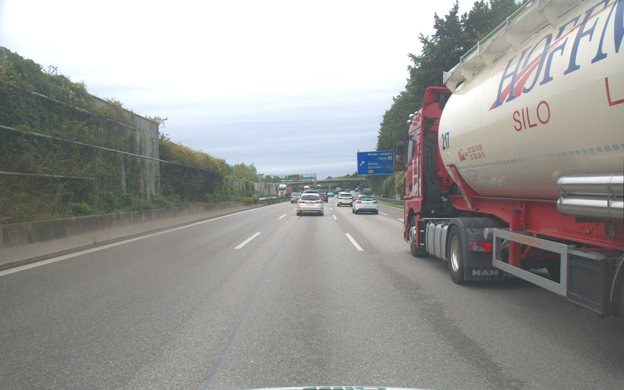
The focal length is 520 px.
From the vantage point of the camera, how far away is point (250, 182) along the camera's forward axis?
56.1 m

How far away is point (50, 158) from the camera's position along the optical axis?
1437 centimetres

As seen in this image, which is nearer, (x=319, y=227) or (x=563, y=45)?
(x=563, y=45)

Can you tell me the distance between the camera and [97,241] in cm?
1495

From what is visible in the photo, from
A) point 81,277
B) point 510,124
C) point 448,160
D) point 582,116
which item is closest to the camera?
point 582,116

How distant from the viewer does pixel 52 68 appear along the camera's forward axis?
1506cm

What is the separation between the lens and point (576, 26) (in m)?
5.32

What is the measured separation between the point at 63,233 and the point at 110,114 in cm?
582

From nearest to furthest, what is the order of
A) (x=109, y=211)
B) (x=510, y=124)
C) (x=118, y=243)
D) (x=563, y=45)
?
(x=563, y=45)
(x=510, y=124)
(x=118, y=243)
(x=109, y=211)

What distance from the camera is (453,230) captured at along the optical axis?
9.60m

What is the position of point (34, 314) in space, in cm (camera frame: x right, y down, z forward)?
(-357, 147, 662)

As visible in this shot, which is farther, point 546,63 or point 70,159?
point 70,159

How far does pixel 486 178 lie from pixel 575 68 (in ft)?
11.7

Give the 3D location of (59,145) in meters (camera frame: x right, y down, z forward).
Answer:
(-7.15, -1.23, 14.60)

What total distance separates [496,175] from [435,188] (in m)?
3.00

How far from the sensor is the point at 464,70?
30.3 feet

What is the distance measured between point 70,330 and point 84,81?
12592 millimetres

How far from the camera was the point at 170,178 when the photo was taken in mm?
26772

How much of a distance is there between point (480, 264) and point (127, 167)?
645 inches

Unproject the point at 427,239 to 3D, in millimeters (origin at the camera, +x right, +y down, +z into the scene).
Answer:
(2405, 973, 11385)

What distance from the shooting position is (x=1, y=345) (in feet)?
17.1

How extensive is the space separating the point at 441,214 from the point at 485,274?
12.9 feet
